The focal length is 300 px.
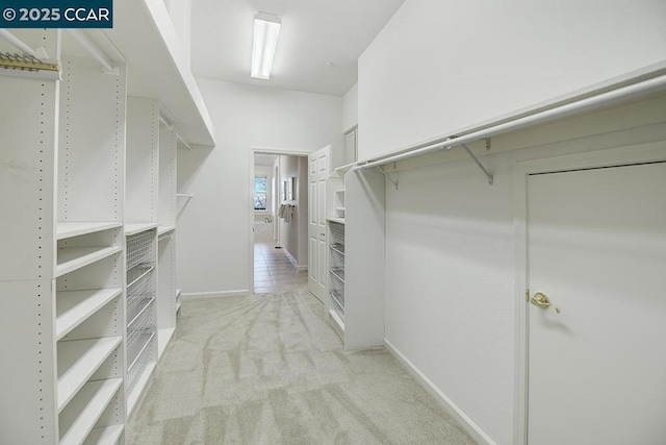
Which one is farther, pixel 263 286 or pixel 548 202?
pixel 263 286

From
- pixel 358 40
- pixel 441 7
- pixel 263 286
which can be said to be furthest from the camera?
pixel 263 286

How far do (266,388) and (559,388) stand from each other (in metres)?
1.84

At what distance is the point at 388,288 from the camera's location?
9.41 ft

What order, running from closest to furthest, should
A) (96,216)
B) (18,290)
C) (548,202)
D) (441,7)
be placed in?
1. (18,290)
2. (548,202)
3. (96,216)
4. (441,7)

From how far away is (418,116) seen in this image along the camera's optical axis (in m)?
2.30

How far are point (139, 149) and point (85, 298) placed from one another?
51.9 inches

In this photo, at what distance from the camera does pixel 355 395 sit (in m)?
2.18

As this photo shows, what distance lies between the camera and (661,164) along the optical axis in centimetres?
98

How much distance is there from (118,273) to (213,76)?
137 inches

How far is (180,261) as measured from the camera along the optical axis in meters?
4.35

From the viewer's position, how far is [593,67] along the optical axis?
1.11 metres

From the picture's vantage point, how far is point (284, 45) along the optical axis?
3439mm

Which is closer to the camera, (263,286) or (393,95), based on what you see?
(393,95)

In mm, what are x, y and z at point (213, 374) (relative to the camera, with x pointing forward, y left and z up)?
(2455, 968, -1235)

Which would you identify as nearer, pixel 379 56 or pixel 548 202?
pixel 548 202

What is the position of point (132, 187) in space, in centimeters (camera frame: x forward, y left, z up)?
(240, 159, 28)

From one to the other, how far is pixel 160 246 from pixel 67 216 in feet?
4.76

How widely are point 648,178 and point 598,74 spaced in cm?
41

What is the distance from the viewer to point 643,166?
1022 mm

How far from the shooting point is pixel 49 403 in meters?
1.04

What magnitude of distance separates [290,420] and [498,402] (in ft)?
4.06

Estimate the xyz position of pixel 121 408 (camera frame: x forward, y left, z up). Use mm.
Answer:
(1717, 1204, -1053)
